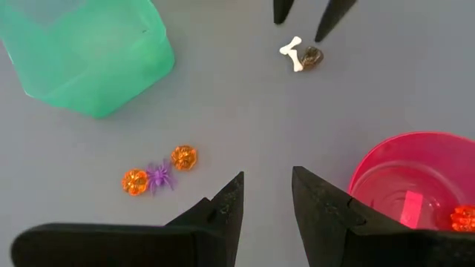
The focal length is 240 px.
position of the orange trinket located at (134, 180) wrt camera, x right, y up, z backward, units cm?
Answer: -9.6, -4.1, -21.9
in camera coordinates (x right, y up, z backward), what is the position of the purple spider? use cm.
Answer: -7.5, -3.3, -22.4
